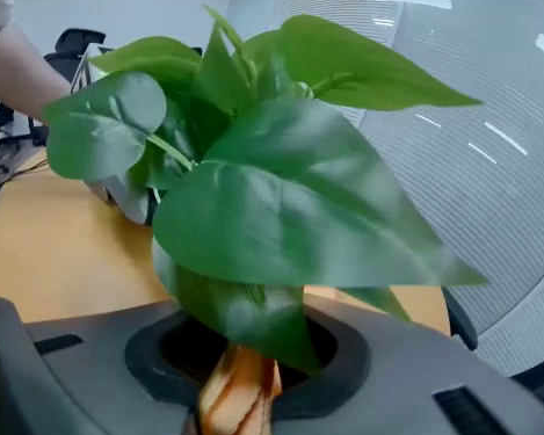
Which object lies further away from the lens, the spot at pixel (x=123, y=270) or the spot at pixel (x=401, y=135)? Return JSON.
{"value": "spot at pixel (x=401, y=135)"}
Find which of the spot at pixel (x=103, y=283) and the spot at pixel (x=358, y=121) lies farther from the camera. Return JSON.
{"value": "spot at pixel (x=358, y=121)"}
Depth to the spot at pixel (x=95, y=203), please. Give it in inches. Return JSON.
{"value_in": 6.3}
